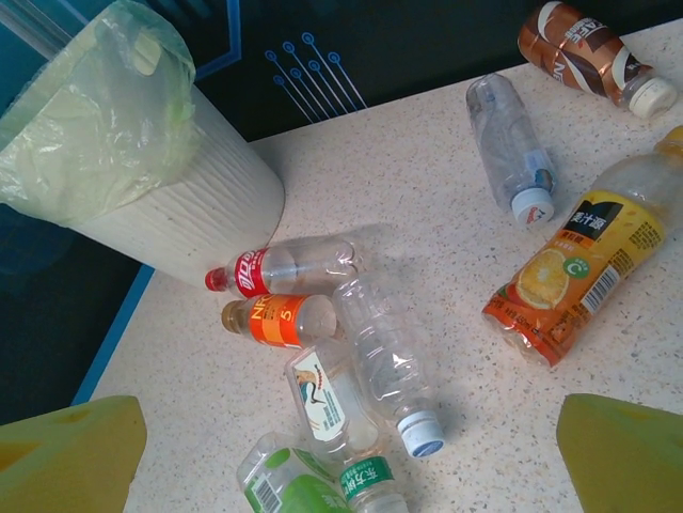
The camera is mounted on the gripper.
The range from the camera to the orange bottle at column 280, row 317 is 16.5 inches.
The distance of the white-label bottle at column 326, row 402 from the tabletop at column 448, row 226 is about 8.6 inches.
